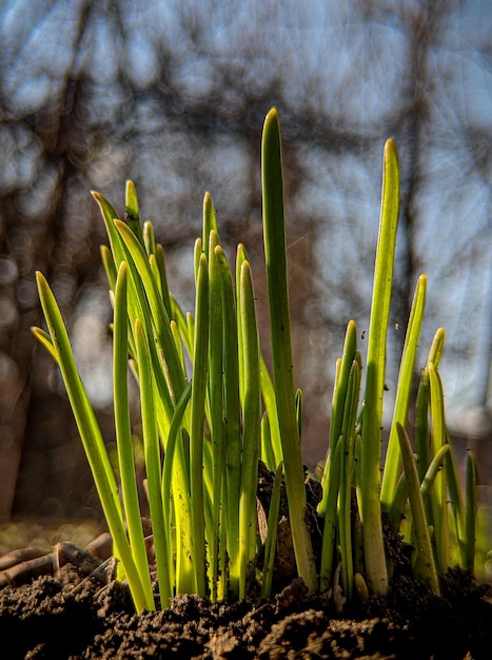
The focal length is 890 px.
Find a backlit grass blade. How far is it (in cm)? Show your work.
Pixel: (282, 345)
Opposite edges: (270, 113), (312, 589)
Size in pixels = √((312 − 270)² + (589 − 113)²) = 478 px
Actual size ≈ 13.2 cm
Distance from the camera = focal length × actual size ÷ size in pixels = 890 × 13.2 ÷ 478 = 24.6 cm
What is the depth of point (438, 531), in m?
0.295
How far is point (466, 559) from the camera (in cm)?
33.2
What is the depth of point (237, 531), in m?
0.266
